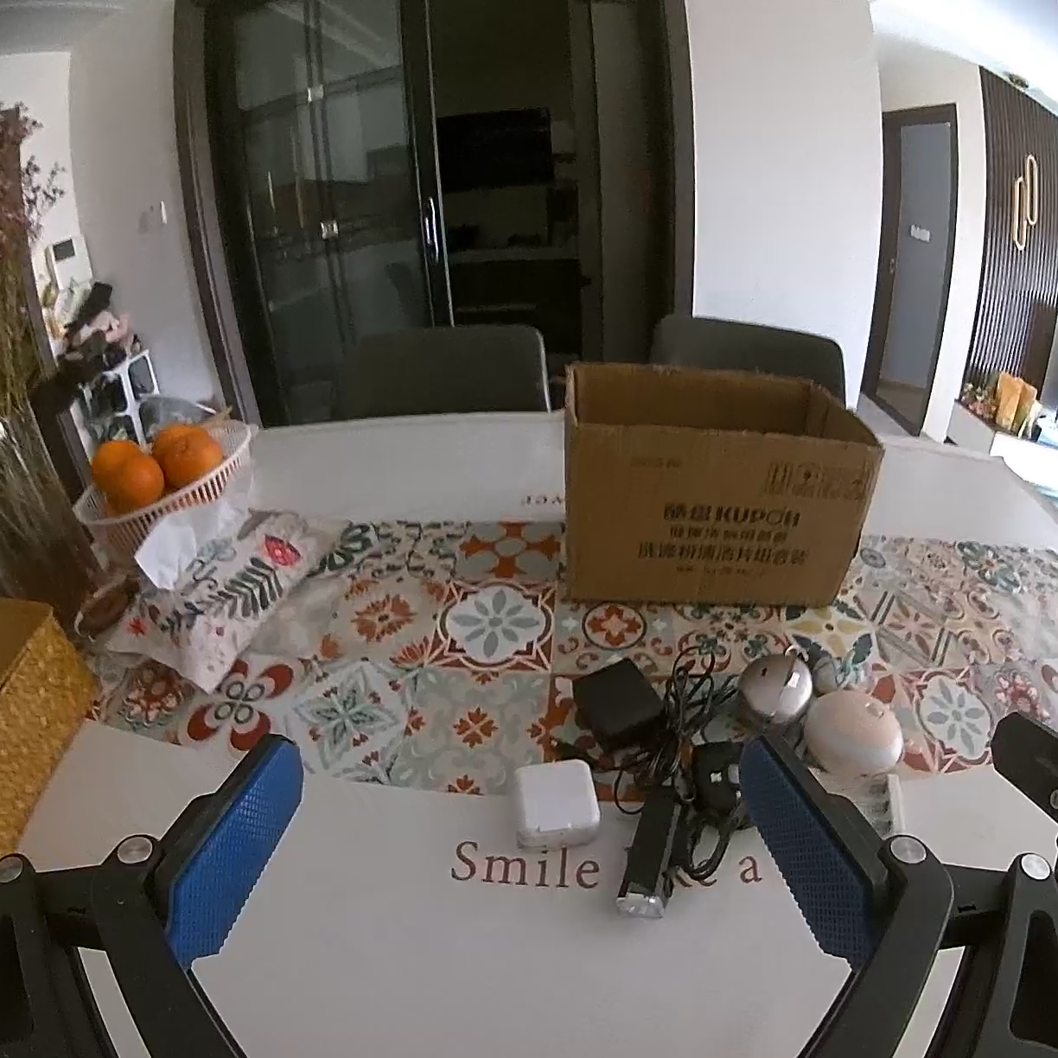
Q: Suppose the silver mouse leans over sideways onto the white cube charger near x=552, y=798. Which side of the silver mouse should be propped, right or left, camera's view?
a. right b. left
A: b
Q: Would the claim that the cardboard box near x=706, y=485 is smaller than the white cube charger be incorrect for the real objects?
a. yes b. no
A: a
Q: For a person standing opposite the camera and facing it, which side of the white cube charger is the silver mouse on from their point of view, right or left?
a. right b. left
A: b
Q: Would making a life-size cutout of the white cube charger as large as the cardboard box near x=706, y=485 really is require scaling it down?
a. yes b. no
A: b
